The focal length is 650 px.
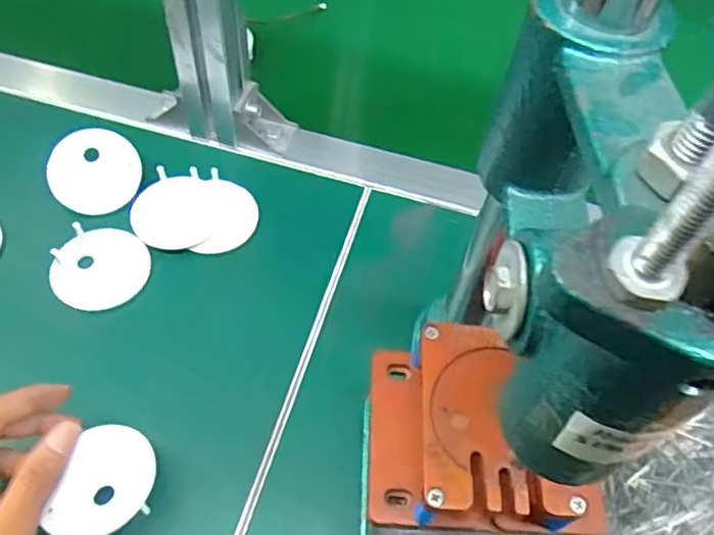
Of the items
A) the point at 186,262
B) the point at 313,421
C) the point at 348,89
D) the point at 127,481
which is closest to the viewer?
the point at 127,481

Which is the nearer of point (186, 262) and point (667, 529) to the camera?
point (667, 529)

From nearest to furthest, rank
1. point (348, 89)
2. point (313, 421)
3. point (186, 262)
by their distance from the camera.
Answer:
point (313, 421) → point (186, 262) → point (348, 89)

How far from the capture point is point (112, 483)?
1.137ft

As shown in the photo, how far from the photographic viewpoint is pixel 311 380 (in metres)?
0.411

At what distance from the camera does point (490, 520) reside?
0.306 metres

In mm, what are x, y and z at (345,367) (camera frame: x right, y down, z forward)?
(-7, 64, 422)

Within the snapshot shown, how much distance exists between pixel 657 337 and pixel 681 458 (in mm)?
276

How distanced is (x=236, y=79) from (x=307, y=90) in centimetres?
55.8

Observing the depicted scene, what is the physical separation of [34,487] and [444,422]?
198 mm

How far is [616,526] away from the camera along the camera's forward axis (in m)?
0.364

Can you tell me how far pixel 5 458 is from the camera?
1.161ft

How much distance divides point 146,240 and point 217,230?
1.88 inches

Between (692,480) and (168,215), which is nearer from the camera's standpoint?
(692,480)

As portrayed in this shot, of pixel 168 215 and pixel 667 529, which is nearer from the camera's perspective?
pixel 667 529

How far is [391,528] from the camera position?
30.2cm

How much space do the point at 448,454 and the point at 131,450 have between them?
178mm

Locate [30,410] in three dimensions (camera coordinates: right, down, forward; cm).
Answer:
(-16.9, 7.4, 33.9)

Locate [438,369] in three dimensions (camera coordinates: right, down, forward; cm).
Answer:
(3.8, 4.8, 30.6)

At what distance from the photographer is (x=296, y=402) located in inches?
15.81

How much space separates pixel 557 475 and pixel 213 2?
33.9cm

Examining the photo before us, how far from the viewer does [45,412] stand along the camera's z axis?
1.143ft

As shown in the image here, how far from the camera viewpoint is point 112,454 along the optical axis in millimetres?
351
